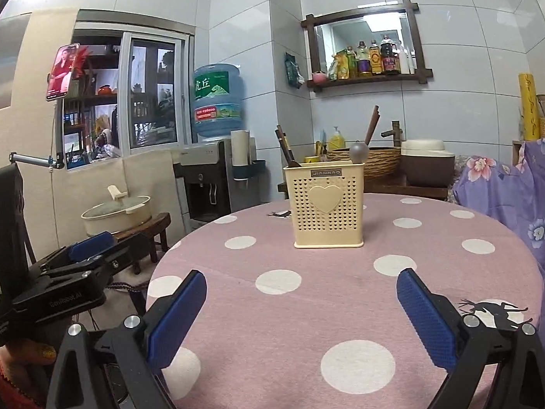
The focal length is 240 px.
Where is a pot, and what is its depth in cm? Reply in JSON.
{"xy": [125, 213], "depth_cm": 59.3}
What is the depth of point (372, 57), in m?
1.137
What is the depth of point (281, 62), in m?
1.155
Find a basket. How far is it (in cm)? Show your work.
Position in the image: (325, 192)
Edges: (290, 205), (362, 203)
Size in pixels = sqrt((362 - 290)**2 + (205 - 203)**2) = 72 px
Actual size ~ 13.1 cm
Depth = focal length * actual size / size in pixels = 240 * 13.1 / 72 = 43.7 cm
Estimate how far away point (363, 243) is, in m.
0.438
